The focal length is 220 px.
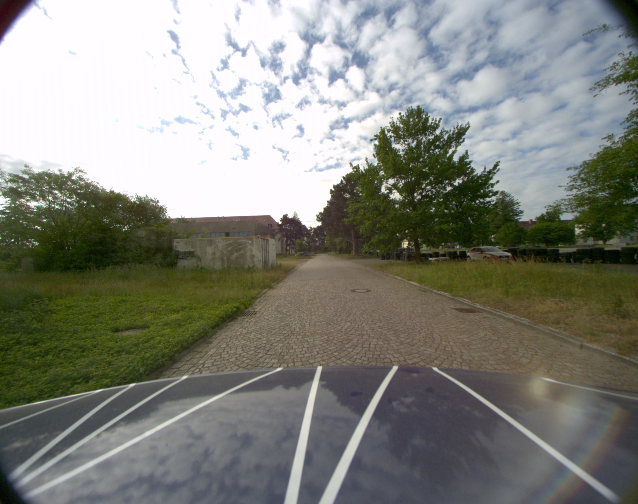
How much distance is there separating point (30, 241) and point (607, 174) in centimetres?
2794

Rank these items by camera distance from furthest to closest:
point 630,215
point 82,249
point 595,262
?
point 595,262 > point 82,249 > point 630,215

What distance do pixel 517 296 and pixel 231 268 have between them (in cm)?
1443

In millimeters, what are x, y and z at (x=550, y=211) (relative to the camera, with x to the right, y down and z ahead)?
(8566, -1587, 8316)

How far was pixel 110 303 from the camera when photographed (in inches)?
268

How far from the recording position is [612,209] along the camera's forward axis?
7.58 metres

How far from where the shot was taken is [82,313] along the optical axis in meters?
5.63

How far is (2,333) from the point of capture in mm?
3784

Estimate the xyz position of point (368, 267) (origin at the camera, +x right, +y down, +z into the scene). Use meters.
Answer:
(4.64, 1.29, 21.67)

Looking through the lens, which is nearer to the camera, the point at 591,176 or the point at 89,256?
the point at 591,176

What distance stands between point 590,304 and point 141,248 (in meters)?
20.1

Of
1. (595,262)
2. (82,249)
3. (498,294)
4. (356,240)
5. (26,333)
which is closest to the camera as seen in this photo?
(26,333)

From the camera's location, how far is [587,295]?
560cm

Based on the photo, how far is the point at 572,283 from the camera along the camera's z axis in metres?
6.92

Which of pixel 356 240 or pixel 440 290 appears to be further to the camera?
pixel 356 240

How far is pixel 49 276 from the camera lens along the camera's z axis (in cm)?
1246

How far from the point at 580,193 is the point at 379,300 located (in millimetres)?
7486

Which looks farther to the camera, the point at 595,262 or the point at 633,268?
the point at 595,262

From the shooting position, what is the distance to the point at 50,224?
47.6ft

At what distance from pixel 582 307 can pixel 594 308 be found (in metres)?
0.31

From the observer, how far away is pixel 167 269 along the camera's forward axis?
1448 centimetres

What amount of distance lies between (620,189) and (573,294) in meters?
4.48

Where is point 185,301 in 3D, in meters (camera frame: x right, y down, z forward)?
(-4.16, 1.45, 6.94)
